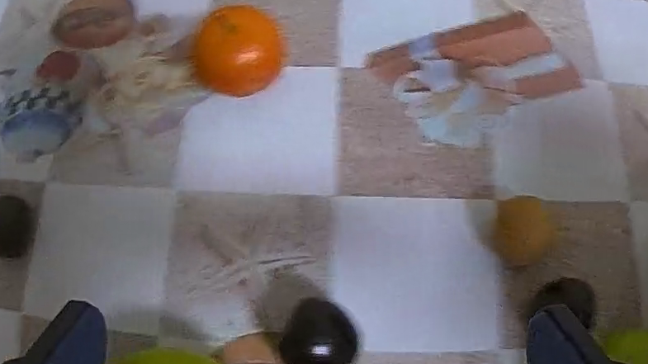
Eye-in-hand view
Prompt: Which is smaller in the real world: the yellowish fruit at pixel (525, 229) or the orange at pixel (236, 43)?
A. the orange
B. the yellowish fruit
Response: B

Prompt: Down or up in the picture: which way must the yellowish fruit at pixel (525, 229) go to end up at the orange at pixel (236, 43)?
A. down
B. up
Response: B

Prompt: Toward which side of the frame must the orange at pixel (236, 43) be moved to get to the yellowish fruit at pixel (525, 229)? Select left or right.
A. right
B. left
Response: A

